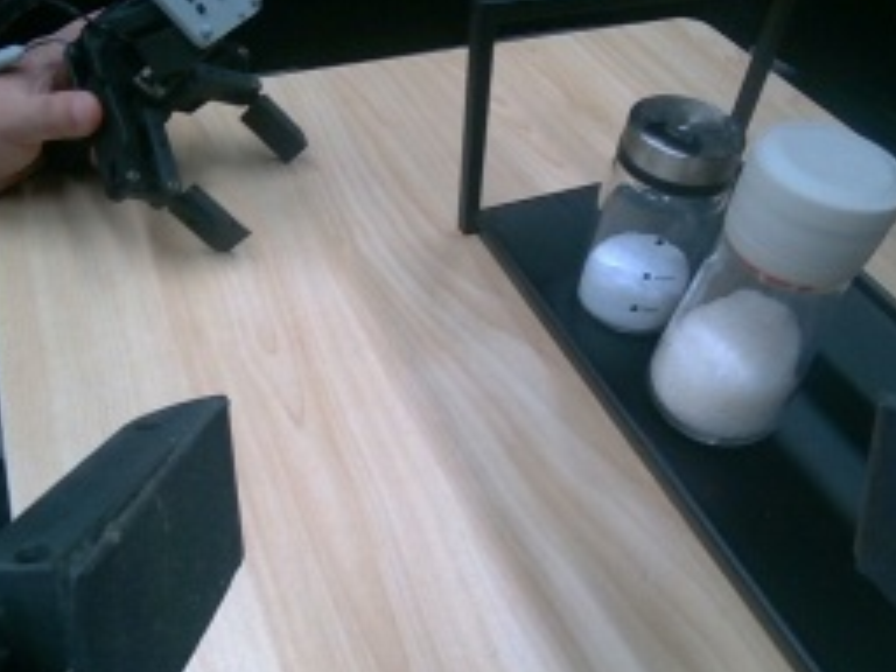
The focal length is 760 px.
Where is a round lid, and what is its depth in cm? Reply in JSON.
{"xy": [824, 190], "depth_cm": 25.7}
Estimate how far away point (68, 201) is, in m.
0.45
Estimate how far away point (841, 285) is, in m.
0.28
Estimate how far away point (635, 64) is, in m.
0.63
